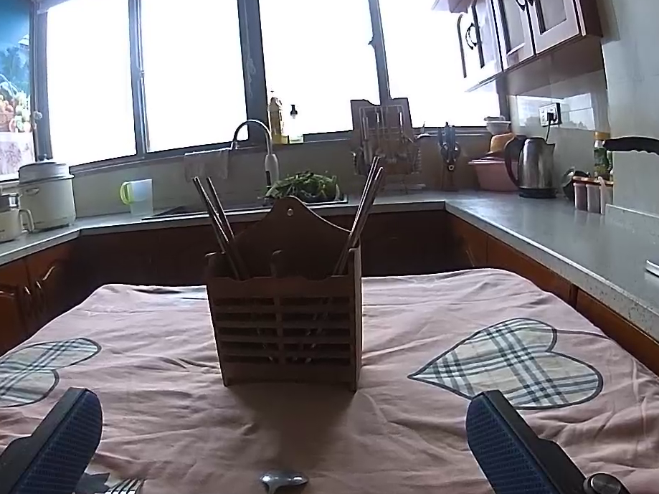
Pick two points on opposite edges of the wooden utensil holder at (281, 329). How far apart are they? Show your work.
Real size ≈ 14.8 cm
Edge pixels: (212, 321), (361, 319)
Size in the image = sqrt((361 - 212)^2 + (321 - 319)^2) = 149 px
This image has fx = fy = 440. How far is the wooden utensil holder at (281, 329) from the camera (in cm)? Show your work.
Depth = focal length * real size / size in the image = 440 * 14.8 / 149 = 43.7 cm
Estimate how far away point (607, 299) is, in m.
0.457
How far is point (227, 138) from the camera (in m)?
2.278
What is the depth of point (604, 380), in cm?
33.1
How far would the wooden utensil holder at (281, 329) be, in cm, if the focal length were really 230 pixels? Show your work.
Depth = focal length * real size / size in the image = 230 * 14.8 / 149 = 22.8 cm
